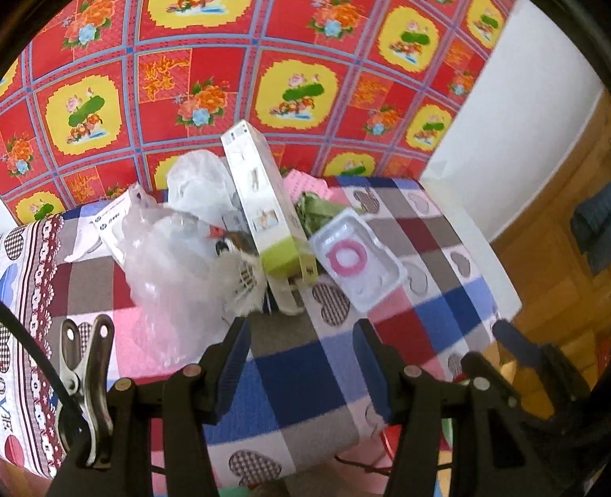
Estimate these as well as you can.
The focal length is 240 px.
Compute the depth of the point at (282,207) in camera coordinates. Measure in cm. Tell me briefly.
I'd say 24.2 centimeters.
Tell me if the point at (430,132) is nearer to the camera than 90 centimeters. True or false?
True
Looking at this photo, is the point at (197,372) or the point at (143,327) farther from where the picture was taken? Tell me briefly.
The farther one is the point at (143,327).
